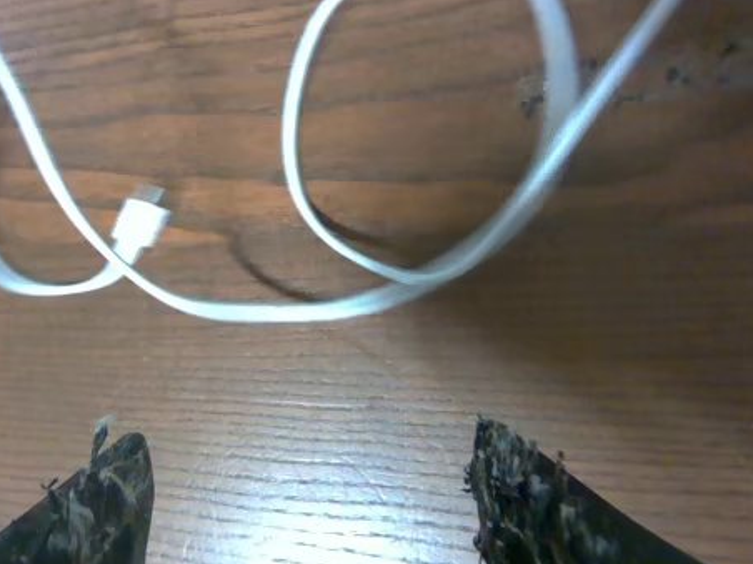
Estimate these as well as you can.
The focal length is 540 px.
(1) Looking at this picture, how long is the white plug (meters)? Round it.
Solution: 0.03 m
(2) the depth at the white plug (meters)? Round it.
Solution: 0.21 m
